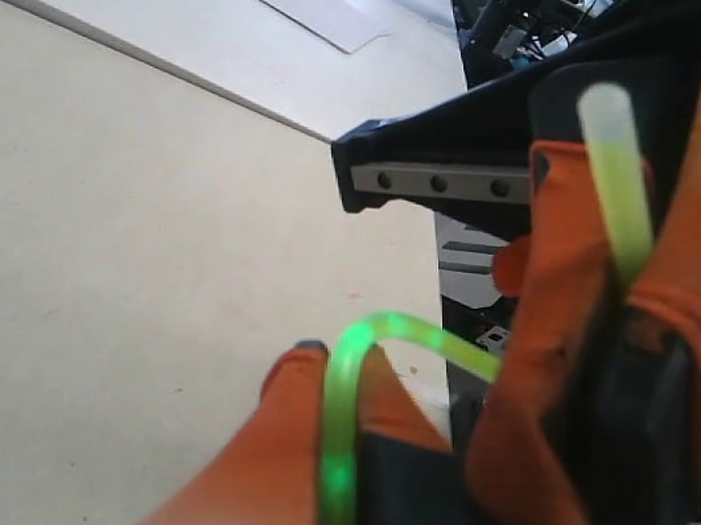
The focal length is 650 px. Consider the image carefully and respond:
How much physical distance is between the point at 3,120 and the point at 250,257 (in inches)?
7.97

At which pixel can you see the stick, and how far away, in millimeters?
(338,454), 85 millimeters

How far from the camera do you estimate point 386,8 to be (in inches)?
38.34

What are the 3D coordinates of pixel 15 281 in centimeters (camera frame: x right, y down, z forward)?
(-19.6, 1.1, 37.9)

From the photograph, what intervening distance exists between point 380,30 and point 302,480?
885mm

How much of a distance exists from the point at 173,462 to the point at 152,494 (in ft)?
0.065

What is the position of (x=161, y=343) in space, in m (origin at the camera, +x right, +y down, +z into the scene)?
(-0.114, 0.049, 0.397)

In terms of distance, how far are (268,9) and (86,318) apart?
19.85 inches

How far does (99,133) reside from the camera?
0.495m

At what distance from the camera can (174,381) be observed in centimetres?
38.3

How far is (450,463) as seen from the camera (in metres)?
0.080

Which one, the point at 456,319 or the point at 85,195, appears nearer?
the point at 85,195

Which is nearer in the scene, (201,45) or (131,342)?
(131,342)

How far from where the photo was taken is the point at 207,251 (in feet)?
1.528

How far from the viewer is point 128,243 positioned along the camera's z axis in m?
0.437

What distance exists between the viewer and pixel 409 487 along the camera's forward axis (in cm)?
7.4

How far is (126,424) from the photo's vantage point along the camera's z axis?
35.3 centimetres

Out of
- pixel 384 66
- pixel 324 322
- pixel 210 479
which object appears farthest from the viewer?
pixel 384 66
